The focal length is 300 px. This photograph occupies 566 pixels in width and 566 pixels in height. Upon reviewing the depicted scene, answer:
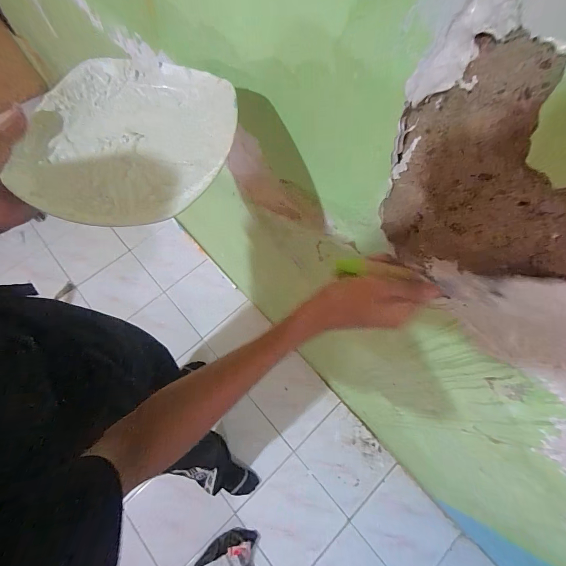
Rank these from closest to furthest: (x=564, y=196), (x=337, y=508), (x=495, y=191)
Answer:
1. (x=564, y=196)
2. (x=495, y=191)
3. (x=337, y=508)

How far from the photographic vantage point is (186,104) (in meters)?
0.365

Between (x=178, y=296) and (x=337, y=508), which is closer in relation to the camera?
(x=337, y=508)

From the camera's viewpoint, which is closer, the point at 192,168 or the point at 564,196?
the point at 564,196

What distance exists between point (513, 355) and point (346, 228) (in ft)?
0.831

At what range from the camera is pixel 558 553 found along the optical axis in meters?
0.629

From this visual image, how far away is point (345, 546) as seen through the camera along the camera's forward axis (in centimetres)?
111.6

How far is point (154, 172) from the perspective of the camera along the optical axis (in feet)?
1.085

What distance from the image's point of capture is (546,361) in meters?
0.334

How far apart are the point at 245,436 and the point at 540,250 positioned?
3.949 ft

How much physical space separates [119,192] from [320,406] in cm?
117.6

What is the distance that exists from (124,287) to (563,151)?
1547 mm

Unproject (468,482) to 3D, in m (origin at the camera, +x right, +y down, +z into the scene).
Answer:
(0.442, 0.477, 0.752)

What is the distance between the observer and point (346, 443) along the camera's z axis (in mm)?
1233

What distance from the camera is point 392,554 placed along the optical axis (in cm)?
109.0

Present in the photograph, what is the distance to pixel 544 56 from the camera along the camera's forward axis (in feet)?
0.601

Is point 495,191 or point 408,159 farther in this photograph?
point 408,159

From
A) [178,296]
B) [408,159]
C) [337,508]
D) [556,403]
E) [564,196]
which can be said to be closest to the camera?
[564,196]

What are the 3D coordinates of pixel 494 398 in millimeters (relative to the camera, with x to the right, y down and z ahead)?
(299, 163, 445)

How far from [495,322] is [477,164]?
182mm

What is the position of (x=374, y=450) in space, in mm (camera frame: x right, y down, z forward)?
(358, 659, 1226)

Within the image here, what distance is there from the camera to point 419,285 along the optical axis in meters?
0.291

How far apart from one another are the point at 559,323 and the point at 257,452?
3.815 ft
